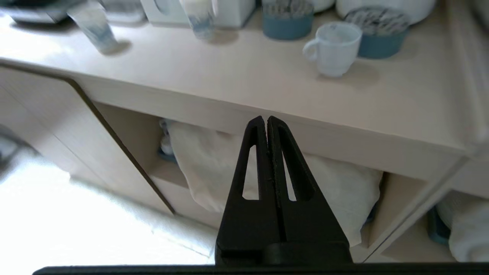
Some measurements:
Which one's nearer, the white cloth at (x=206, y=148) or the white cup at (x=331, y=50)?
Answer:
Pretty sure it's the white cup.
